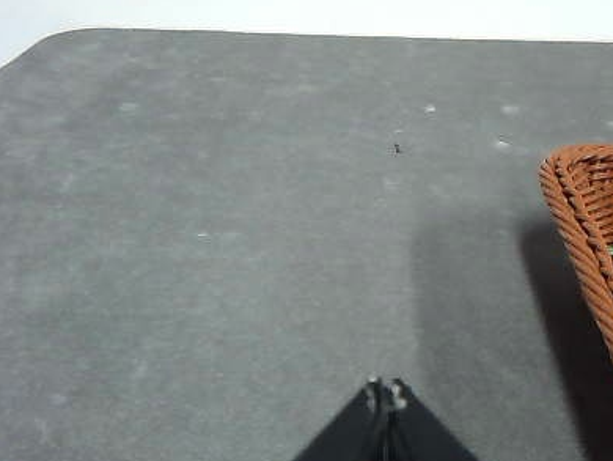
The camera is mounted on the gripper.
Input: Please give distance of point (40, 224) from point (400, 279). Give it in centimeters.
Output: 20.8 centimeters.
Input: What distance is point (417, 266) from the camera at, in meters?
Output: 0.379 meters.
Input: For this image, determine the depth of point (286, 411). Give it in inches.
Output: 11.4 inches.
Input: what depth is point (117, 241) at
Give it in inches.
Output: 16.0 inches.
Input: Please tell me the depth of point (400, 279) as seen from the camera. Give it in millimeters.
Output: 369 millimeters.
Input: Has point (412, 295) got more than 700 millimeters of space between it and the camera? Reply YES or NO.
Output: NO.
